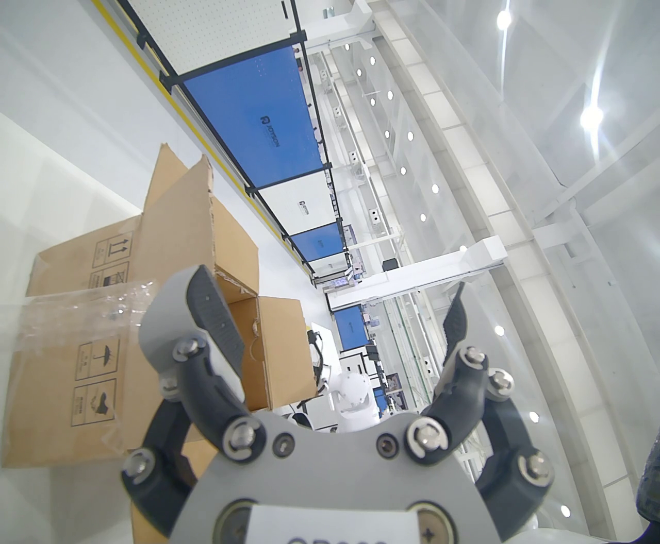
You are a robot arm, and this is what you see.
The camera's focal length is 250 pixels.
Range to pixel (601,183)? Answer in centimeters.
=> Around 378.9 centimeters.
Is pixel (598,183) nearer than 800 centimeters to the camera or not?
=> Yes.
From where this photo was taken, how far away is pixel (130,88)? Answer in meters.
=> 1.435 meters or so.
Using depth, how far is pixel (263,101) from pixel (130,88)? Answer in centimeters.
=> Straight line: 107.3 centimeters.
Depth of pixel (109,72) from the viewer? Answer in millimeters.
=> 1268 millimeters from the camera.
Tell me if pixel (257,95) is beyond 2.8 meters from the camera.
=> No.
